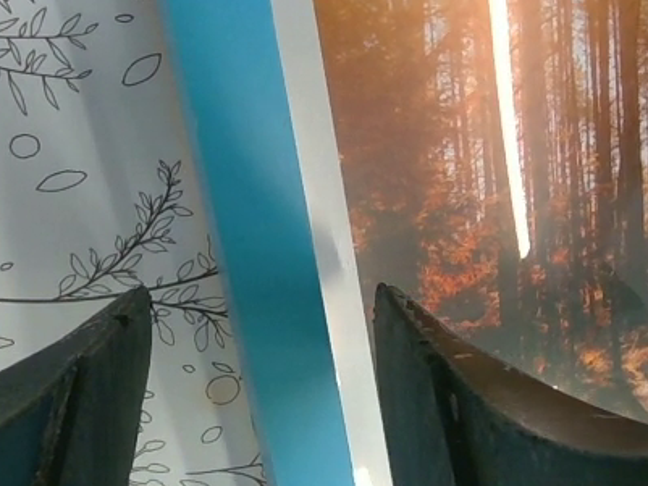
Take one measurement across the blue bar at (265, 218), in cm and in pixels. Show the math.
Real size ≈ 1.9 cm
Opposite edges: (214, 230), (305, 210)
Apparent size = √((305 − 214)² + (230 − 210)²) = 93 px
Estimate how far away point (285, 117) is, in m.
0.126
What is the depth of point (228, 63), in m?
0.121
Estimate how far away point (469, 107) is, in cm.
16.6
